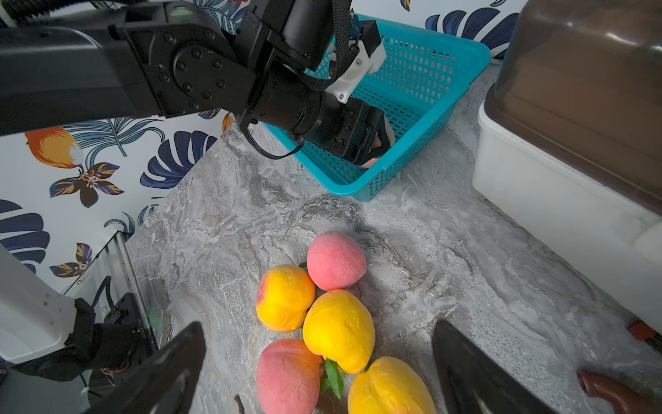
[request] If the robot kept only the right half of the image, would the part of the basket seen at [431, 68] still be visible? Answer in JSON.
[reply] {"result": "yes"}
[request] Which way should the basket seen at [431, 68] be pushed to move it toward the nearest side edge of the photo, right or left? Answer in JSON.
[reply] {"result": "right"}
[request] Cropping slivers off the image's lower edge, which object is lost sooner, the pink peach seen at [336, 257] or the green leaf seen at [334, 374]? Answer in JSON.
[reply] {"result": "the green leaf"}
